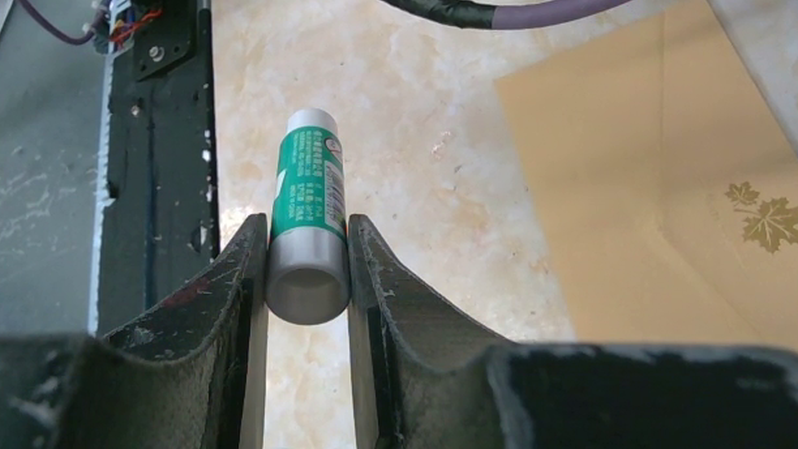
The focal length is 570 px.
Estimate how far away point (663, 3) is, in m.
0.290
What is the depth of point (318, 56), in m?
0.408
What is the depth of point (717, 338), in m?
0.231
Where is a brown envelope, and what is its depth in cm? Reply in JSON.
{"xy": [702, 253], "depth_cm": 24.4}
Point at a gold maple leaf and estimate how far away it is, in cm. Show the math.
Pixel: (771, 227)
Edge pixels: (775, 199), (775, 251)
Size in the image = 251 − 199 = 52 px
Physical size ≈ 2.2 cm
Depth = focal length × physical size / size in the image = 570 × 2.2 / 52 = 24.1 cm
